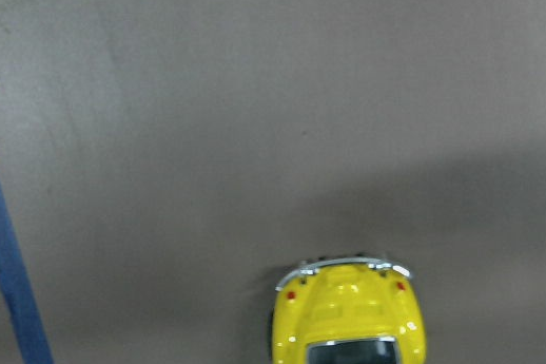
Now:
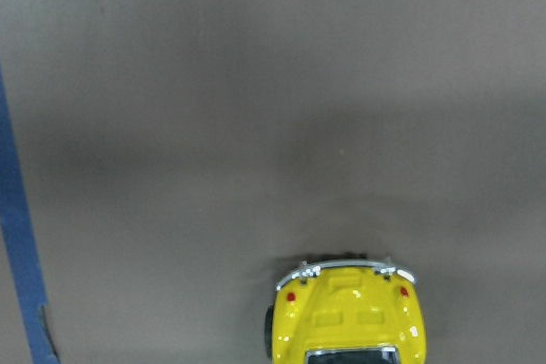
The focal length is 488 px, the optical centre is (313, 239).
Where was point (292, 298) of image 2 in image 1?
moved
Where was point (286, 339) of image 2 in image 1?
moved
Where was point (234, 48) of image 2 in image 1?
[220, 216]
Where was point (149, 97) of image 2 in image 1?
[155, 266]
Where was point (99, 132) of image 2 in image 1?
[117, 301]
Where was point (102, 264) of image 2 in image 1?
out of view
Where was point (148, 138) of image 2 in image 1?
[159, 299]
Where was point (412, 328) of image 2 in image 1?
moved
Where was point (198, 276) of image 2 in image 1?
out of view
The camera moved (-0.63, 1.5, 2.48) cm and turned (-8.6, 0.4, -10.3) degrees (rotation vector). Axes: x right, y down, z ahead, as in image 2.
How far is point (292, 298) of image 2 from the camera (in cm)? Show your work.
Same point in image 1: it moved, so can't triangulate
Depth by eye ≈ 14.4 cm
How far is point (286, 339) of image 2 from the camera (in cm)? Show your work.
Same point in image 1: it moved, so can't triangulate
Depth by eye ≈ 14.2 cm
